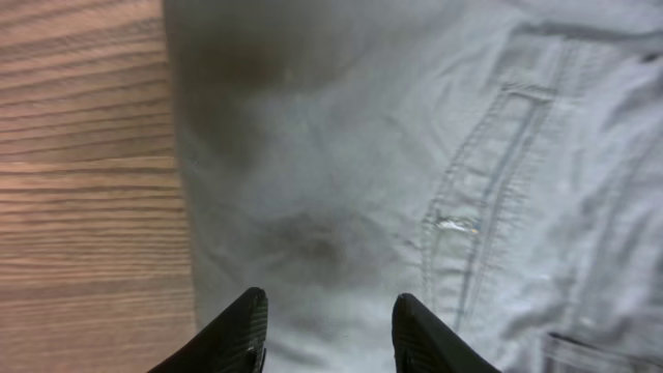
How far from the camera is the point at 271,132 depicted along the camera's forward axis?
0.170 metres

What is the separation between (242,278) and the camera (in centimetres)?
20.2

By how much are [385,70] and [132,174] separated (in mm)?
137

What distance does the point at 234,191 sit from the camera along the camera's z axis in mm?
180

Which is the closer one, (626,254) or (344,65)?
(344,65)

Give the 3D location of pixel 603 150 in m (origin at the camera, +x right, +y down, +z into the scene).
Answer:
(0.162, -0.022, 0.199)

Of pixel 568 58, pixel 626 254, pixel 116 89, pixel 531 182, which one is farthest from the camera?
pixel 626 254

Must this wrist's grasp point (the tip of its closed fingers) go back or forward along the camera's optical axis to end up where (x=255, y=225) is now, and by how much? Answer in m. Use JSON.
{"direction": "forward", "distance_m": 0.094}

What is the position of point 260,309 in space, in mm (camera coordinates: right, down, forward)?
(-19, 33, 90)

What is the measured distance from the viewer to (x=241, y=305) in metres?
0.080

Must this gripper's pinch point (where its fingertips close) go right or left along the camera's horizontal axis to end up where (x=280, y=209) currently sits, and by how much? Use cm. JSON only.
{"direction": "left", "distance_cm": 2.8}

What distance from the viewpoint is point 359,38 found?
158 millimetres

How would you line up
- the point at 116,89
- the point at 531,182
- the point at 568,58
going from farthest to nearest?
the point at 531,182 > the point at 568,58 > the point at 116,89

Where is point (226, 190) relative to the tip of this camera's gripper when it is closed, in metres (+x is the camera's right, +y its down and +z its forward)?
(-0.056, -0.032, 0.084)

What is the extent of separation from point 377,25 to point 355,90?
31 millimetres

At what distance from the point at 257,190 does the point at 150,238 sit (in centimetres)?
6.6

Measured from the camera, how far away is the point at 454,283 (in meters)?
0.221

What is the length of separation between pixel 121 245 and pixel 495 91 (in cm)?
21.9

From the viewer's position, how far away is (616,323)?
0.244 metres

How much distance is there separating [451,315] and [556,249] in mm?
83

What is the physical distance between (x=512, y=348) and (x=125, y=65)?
11.75 inches

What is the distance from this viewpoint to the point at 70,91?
0.150 metres

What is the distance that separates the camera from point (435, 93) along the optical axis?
0.571 feet

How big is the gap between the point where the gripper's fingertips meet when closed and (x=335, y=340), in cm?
14.8

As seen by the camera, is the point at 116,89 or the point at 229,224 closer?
the point at 116,89

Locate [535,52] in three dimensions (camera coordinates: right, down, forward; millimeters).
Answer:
(104, -70, 172)

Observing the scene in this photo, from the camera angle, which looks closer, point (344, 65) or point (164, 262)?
point (344, 65)
